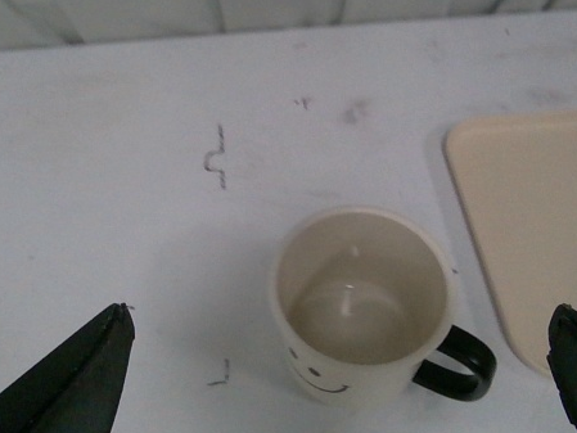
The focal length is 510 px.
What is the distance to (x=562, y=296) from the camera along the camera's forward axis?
33.9 centimetres

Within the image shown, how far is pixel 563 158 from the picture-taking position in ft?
1.34

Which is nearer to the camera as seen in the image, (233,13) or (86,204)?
(86,204)

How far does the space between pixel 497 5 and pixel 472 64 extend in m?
0.08

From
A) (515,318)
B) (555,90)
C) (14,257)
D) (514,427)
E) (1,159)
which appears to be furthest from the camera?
(555,90)

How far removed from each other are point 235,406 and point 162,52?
1.149ft

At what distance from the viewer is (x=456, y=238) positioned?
370mm

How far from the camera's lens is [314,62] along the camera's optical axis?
486 mm

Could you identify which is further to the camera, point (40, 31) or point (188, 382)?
point (40, 31)

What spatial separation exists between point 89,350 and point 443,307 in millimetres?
204

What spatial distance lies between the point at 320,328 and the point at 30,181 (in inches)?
10.41

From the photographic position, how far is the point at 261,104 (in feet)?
1.49

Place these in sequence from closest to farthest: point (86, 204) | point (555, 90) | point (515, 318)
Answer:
point (515, 318) < point (86, 204) < point (555, 90)

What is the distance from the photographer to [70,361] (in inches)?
3.18

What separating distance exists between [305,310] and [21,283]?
0.20 meters

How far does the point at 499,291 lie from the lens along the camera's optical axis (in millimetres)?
341

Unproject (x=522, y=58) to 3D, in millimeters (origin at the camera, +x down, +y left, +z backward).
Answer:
(-151, -223, -483)

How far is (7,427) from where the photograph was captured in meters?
0.07

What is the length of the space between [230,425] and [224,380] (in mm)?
26

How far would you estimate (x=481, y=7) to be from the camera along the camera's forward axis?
50.6cm

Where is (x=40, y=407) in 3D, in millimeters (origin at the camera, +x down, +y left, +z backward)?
(27, 35, -71)

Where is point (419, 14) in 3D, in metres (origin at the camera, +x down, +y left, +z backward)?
(-0.200, -0.130, -0.503)

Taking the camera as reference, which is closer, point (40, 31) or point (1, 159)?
point (1, 159)
